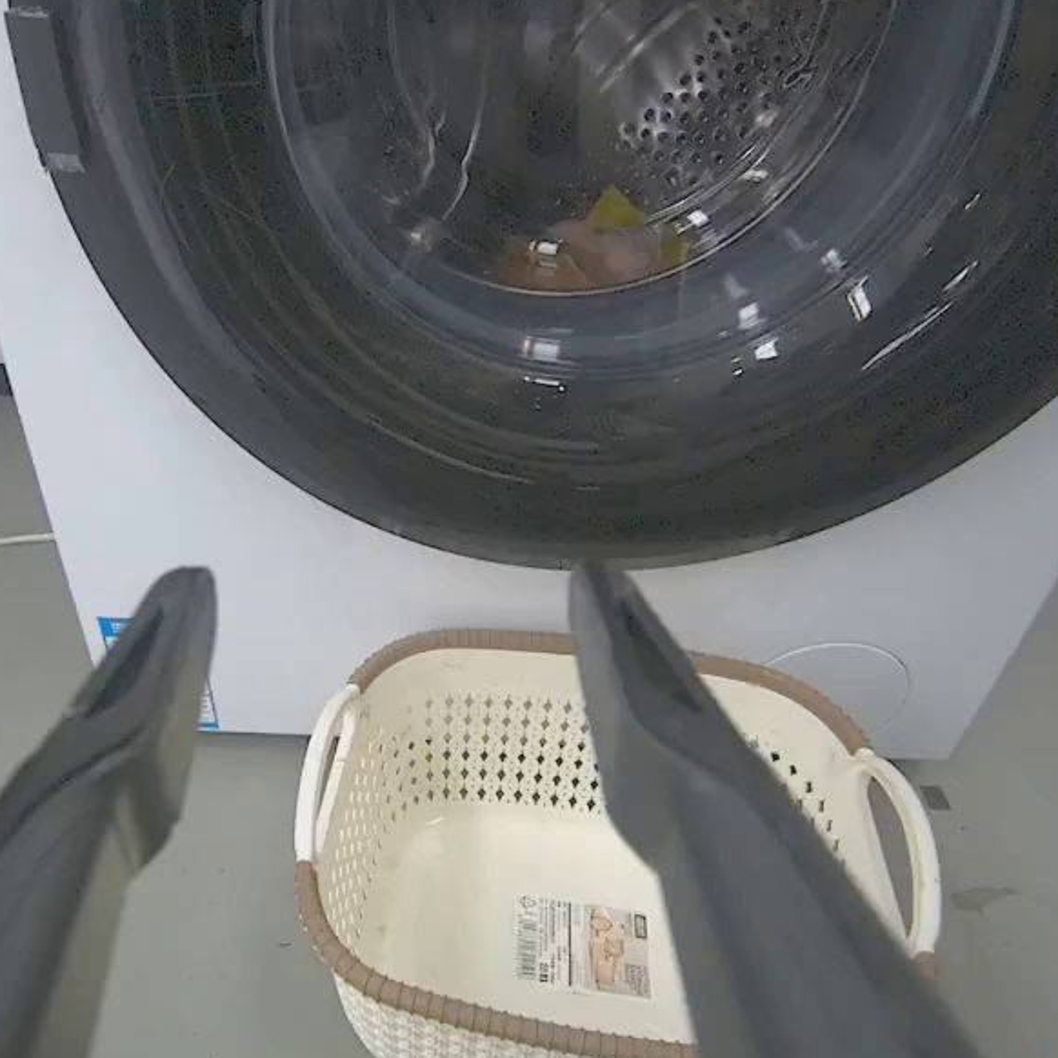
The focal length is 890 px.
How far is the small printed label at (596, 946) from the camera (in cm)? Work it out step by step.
Actual size ≈ 8.3 cm
Endpoints: (514, 937), (648, 953)
Size in pixels = √((648 - 514)² + (953 - 937)²) = 135 px
Distance from the camera = focal length × actual size / size in pixels = 890 × 8.3 / 135 = 54.7 cm
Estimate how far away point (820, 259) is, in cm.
43.5
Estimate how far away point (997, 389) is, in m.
0.40
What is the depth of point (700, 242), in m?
0.45
